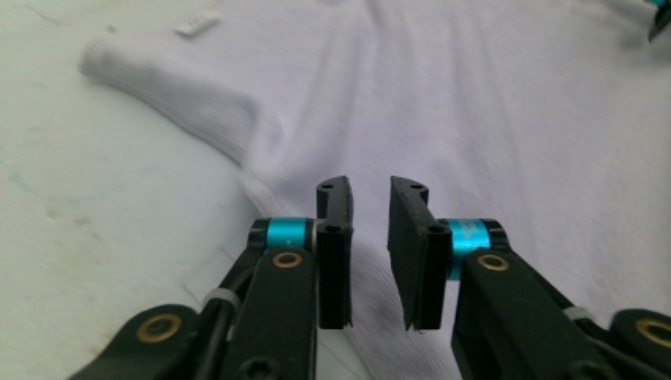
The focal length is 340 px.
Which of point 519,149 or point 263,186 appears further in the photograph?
point 519,149

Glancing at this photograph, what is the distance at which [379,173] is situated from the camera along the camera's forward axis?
169 millimetres

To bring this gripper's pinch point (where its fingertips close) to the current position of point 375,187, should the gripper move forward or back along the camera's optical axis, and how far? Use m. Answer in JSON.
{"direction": "forward", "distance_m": 0.051}

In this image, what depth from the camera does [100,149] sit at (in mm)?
167

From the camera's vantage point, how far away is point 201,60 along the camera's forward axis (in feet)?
0.678

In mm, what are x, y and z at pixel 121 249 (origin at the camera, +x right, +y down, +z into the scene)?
(-88, 24, 140)

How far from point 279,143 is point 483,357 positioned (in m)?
0.131

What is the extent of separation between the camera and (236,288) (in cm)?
6.9

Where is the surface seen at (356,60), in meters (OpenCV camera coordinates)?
(0.013, -0.081, 0.215)

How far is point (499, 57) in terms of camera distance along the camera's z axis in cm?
22.8

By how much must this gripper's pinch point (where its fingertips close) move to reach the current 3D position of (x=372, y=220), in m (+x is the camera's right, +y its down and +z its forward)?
(0.006, 0.006, 0.035)

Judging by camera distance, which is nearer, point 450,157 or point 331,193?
point 331,193

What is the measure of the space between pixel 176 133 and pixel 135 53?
61 millimetres

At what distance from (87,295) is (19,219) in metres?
0.051

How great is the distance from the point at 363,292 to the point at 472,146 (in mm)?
107

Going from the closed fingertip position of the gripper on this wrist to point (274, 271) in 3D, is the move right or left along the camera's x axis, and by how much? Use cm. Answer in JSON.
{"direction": "left", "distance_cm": 2.2}

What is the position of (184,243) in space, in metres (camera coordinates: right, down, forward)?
(-0.063, 0.022, 0.143)

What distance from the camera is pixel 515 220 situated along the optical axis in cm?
15.9

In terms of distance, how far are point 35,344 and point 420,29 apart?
260mm

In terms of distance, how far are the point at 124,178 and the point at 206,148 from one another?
39 millimetres

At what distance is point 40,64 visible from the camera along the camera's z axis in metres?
0.198

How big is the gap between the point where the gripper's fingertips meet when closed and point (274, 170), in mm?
60

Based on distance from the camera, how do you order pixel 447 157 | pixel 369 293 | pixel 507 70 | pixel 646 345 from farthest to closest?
1. pixel 507 70
2. pixel 447 157
3. pixel 369 293
4. pixel 646 345

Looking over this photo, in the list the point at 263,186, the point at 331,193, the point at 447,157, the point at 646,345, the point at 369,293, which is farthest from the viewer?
the point at 447,157

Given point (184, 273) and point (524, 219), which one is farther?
point (524, 219)

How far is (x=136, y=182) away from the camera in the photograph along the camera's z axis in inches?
6.22

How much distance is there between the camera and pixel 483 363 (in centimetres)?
6.7
